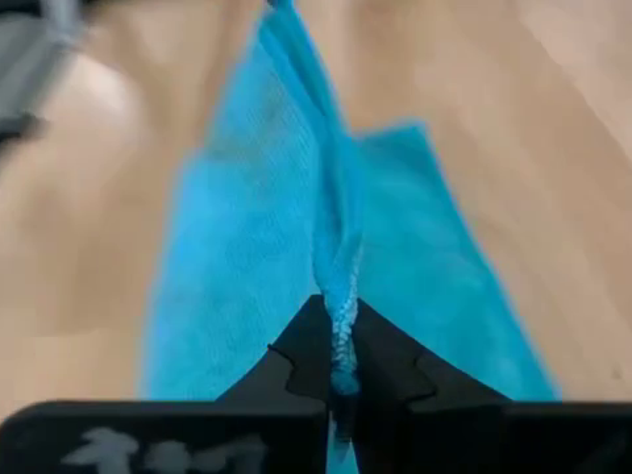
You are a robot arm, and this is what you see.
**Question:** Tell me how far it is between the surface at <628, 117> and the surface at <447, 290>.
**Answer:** approx 16.5 cm

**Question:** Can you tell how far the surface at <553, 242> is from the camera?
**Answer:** 21.1 cm, roughly.

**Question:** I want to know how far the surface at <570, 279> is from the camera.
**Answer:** I'd say 19.8 cm.

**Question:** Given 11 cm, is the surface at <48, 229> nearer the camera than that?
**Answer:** No

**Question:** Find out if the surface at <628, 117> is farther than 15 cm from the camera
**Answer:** Yes

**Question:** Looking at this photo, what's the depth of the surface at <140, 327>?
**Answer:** Depth: 20.8 cm.

